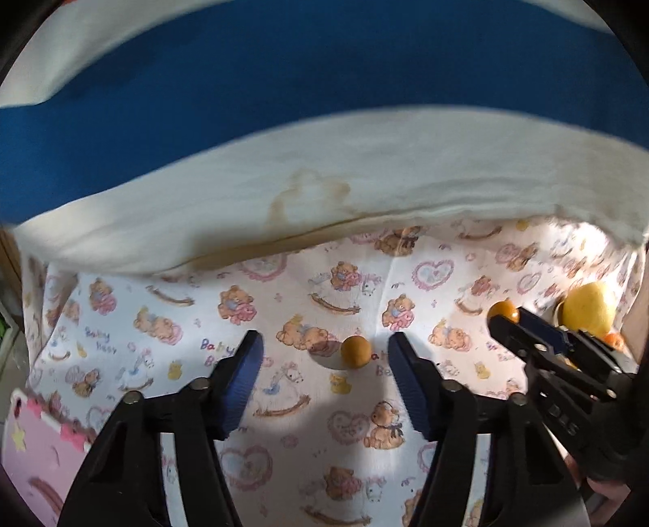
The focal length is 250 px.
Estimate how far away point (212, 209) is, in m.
0.076
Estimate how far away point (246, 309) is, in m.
0.186
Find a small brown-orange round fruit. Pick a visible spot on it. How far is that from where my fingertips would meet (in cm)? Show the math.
Where the fingertips would meet: at (322, 335), depth ≈ 13.1 cm
Small brown-orange round fruit: at (355, 350), depth ≈ 17.5 cm
Ahead = object depth - fingertip depth = 17.5 - 13.1 = 4.4 cm
Right of the fingertips ≈ 2.3 cm
Down from the fingertips ≈ 2.4 cm
Total distance = sqrt(ahead^2 + right^2 + down^2) = sqrt(4.4^2 + 2.3^2 + 2.4^2) = 5.5 cm
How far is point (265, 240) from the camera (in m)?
0.083
